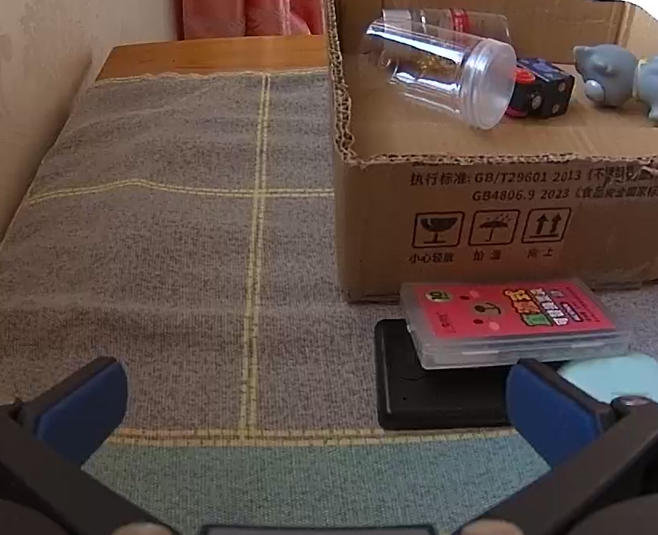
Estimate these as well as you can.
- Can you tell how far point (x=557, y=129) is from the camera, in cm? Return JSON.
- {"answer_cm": 35.0}
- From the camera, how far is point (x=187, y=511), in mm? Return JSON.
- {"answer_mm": 198}
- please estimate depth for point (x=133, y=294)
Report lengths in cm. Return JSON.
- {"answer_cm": 26.3}
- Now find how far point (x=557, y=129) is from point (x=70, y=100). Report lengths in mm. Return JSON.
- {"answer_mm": 364}
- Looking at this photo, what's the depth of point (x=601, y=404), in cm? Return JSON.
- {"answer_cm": 10.2}
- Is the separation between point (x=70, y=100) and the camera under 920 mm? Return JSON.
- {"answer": true}
